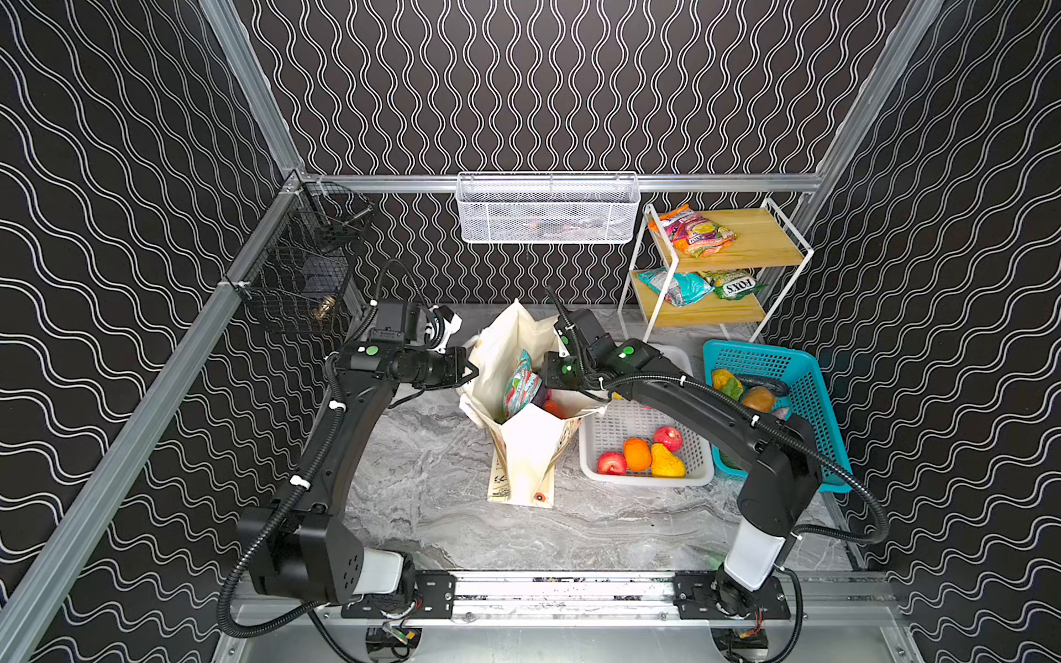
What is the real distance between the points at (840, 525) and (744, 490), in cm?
61.1
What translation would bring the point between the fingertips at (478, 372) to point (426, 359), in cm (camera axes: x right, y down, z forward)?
-6.8, -2.8, -12.2
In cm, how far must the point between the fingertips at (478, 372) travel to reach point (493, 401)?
15.0
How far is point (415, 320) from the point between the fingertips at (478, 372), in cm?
18.3
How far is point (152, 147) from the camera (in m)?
0.595
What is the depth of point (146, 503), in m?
0.580
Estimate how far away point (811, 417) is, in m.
0.931
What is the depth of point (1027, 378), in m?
0.547
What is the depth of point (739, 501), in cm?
51.2
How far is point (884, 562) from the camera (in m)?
0.785
